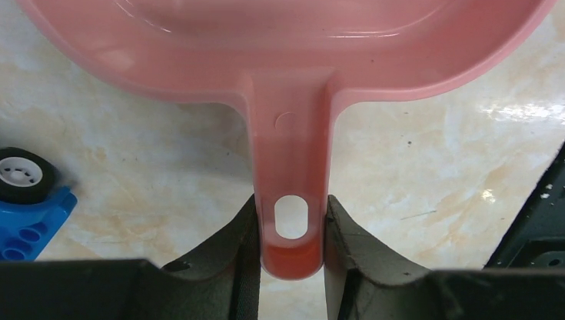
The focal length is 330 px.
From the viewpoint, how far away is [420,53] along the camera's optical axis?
107 millimetres

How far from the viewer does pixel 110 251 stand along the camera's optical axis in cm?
18.1

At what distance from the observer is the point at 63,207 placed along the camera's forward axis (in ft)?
0.46

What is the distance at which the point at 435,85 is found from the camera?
9.2 centimetres

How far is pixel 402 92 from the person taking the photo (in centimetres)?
9.3

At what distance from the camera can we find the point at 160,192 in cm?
16.0

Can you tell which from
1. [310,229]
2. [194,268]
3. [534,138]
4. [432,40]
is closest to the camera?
[194,268]

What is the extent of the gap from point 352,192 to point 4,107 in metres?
0.15

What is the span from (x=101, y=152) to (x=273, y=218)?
81mm

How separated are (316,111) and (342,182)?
63mm

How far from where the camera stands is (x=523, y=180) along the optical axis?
167 millimetres

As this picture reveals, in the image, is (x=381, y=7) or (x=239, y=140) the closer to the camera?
(x=381, y=7)

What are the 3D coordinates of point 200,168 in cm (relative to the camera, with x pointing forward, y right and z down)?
(15.3, -3.7, 0.4)

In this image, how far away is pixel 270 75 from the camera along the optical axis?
0.343 ft

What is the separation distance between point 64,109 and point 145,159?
36 mm

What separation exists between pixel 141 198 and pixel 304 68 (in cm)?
10.5

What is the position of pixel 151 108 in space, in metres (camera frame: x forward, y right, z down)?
(0.135, -0.052, -0.021)

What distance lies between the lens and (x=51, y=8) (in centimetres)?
9.0

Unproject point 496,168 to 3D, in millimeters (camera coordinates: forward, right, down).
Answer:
(162, 108, 4)

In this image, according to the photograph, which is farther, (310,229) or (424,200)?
(424,200)

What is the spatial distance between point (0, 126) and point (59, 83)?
0.03 meters

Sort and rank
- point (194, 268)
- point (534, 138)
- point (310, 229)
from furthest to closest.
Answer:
point (534, 138)
point (310, 229)
point (194, 268)

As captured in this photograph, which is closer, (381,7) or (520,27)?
(520,27)
